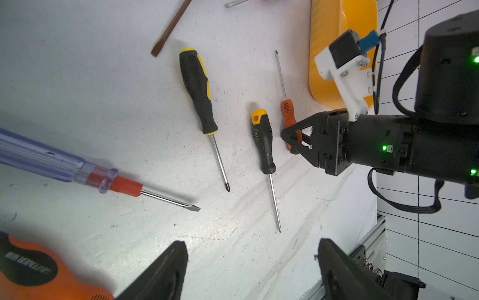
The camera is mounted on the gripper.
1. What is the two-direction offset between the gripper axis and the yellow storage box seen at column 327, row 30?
Right: 13.6 cm / up: 12.9 cm
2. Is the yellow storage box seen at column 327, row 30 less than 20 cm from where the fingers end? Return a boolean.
False
